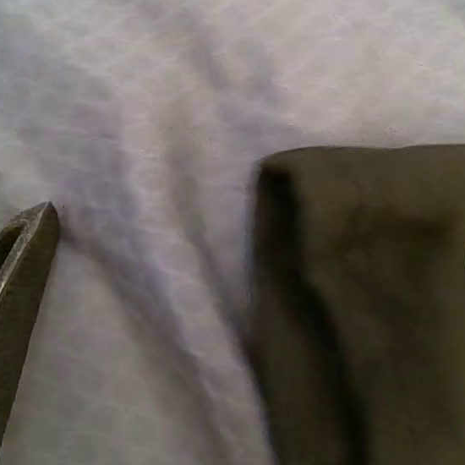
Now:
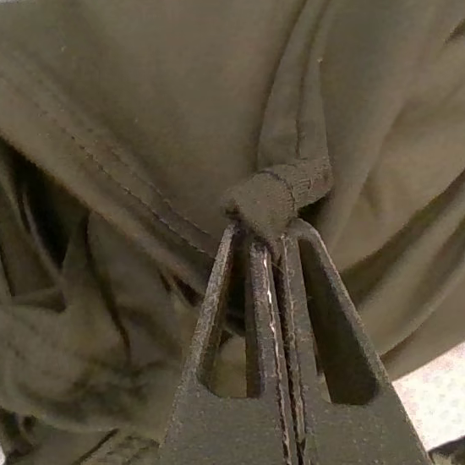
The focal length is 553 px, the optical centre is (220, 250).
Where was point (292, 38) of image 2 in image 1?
out of view
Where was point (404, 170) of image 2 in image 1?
out of view
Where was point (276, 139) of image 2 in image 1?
out of view
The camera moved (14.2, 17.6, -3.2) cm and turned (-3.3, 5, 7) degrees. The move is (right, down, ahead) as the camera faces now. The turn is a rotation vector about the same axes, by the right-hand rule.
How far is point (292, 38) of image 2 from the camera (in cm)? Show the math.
Match in image 1: out of view, so can't triangulate
Depth ≈ 18.3 cm
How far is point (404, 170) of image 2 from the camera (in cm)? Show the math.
Match in image 1: out of view, so can't triangulate
Depth ≈ 19.5 cm
